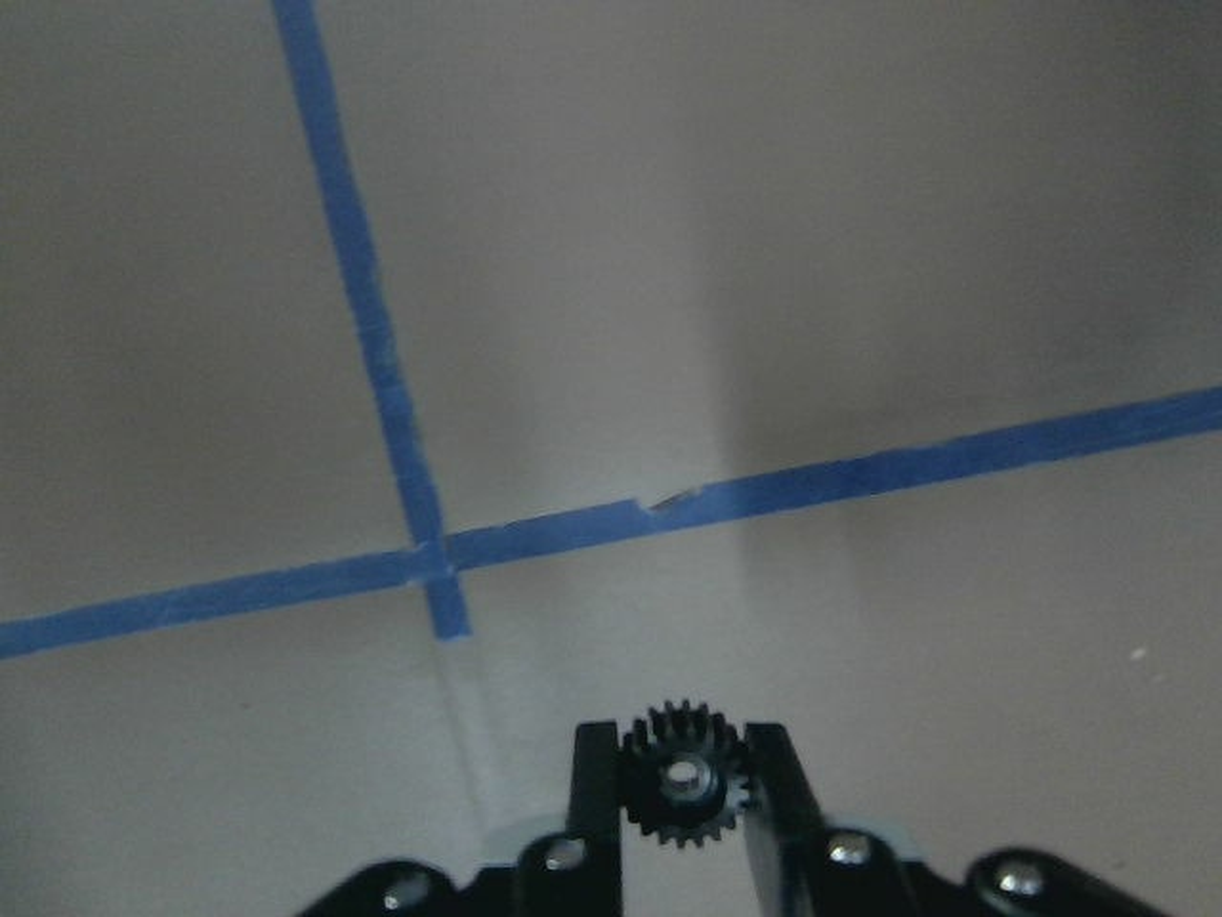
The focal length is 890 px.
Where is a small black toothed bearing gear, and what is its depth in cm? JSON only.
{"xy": [684, 778], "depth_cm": 15.0}
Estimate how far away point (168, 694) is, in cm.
24.3
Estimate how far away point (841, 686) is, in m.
0.220
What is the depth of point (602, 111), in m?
0.206
